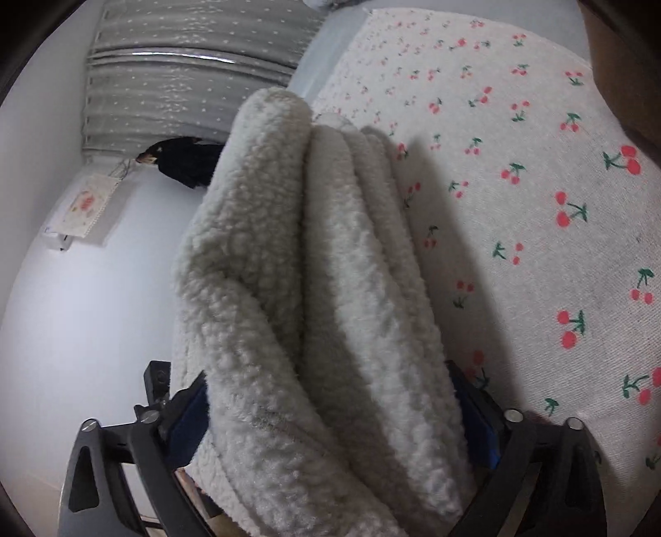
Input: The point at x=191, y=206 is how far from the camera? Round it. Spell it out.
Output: two hundred nine centimetres
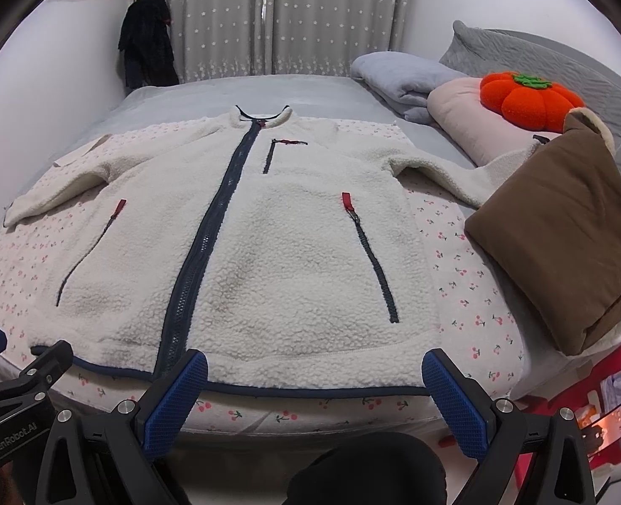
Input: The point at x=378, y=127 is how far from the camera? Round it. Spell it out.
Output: sixty-six centimetres
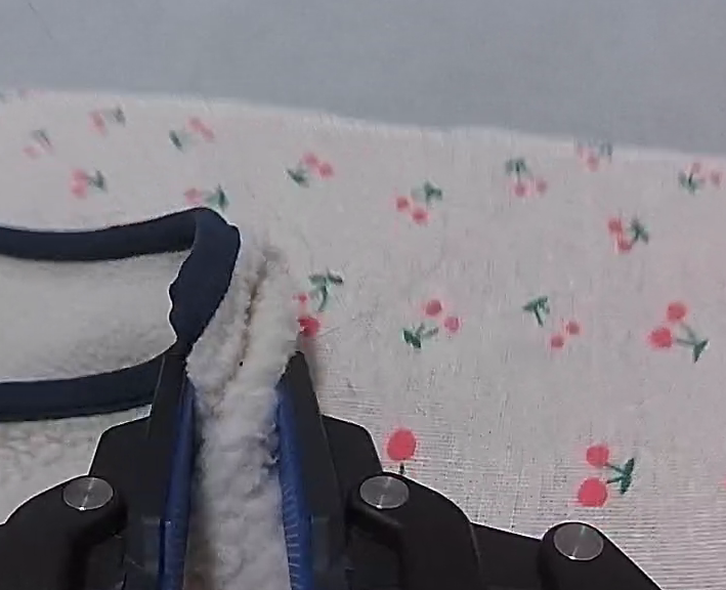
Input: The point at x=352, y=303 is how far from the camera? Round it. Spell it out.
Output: thirteen centimetres
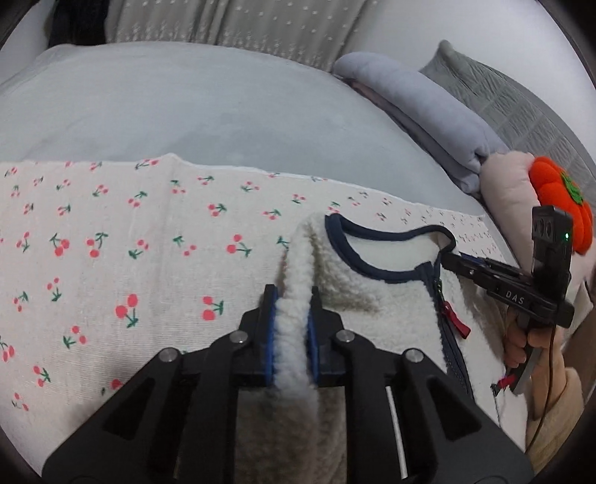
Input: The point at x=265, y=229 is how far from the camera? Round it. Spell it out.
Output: fourteen centimetres
